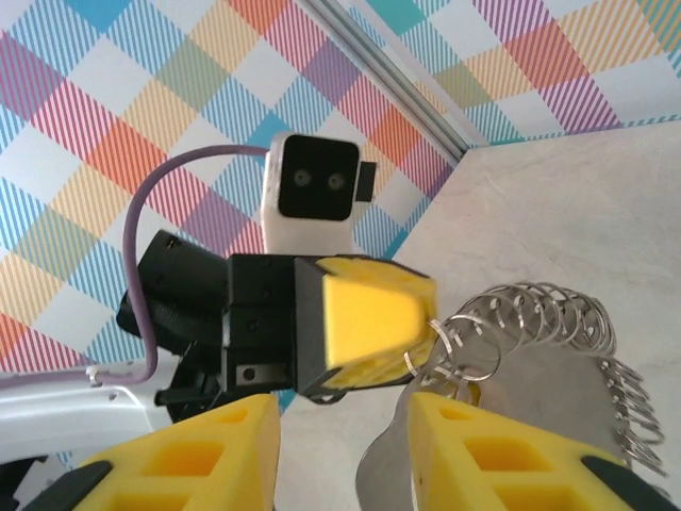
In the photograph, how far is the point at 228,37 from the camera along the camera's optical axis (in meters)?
0.699

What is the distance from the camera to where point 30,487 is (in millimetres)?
370

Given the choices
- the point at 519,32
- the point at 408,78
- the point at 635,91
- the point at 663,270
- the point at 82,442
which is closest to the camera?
the point at 82,442

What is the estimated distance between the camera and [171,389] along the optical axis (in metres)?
0.296

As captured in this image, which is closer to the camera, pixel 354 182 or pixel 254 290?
pixel 254 290

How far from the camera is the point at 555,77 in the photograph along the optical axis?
0.572 meters

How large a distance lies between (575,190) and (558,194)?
2.3cm

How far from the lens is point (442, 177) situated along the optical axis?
893 mm

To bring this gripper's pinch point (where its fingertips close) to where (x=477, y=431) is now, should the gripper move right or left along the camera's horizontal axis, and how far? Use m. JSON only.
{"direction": "right", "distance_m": 0.023}

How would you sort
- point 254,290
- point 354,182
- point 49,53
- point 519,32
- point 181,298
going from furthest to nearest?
1. point 49,53
2. point 519,32
3. point 181,298
4. point 354,182
5. point 254,290

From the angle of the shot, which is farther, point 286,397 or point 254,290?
point 286,397

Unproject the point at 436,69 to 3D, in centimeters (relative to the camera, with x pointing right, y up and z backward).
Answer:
(17.5, 32.4, -72.0)

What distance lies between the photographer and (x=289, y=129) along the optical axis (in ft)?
2.487

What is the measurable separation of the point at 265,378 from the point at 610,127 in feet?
2.028

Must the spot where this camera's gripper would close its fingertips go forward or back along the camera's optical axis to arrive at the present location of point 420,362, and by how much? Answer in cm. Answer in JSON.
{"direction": "forward", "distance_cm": 5.4}

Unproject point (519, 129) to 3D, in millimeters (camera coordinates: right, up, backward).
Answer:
(315, 218, -710)

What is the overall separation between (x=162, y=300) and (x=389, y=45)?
0.668 metres

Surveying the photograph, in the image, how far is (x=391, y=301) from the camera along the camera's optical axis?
0.464 feet

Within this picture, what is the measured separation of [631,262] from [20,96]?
82.3cm

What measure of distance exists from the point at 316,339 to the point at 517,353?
7.2 cm

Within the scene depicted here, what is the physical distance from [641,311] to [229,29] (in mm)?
707

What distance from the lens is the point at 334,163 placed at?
20.8 cm

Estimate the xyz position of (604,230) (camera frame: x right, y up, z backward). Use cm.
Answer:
(30.5, 3.0, -47.0)

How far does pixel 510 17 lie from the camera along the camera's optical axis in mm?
537

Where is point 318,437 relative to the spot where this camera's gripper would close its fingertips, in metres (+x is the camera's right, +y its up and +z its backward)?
(-0.027, -0.241, -0.546)

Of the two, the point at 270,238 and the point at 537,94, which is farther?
the point at 537,94

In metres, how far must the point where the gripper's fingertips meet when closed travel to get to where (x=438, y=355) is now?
0.060
